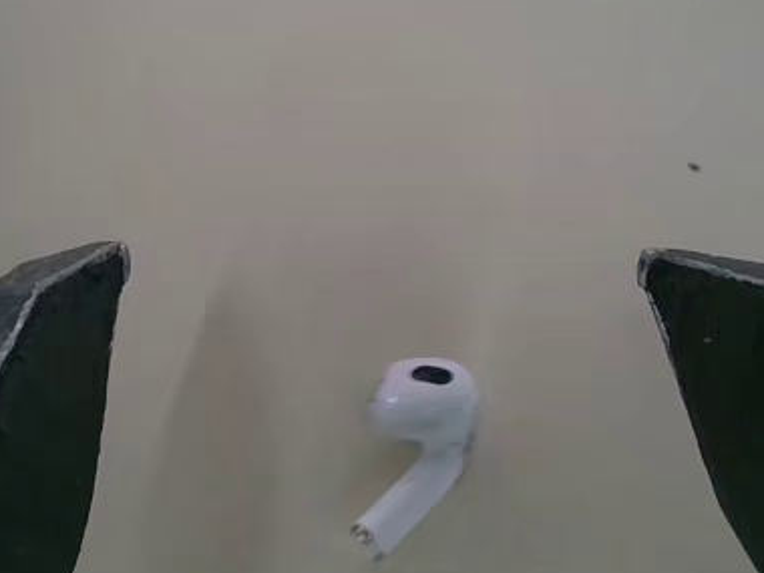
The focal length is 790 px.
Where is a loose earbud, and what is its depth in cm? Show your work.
Pixel: (419, 431)
Edge pixels: (406, 535), (432, 358)
Span in pixels = sqrt((432 - 406)^2 + (535 - 358)^2) = 179 px
True span: about 2.6 cm
Distance = focal length * true span / span in pixels = 790 * 2.6 / 179 = 11.5 cm
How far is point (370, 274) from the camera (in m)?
0.133
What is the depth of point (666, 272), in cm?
9.6
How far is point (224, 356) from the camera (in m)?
0.124
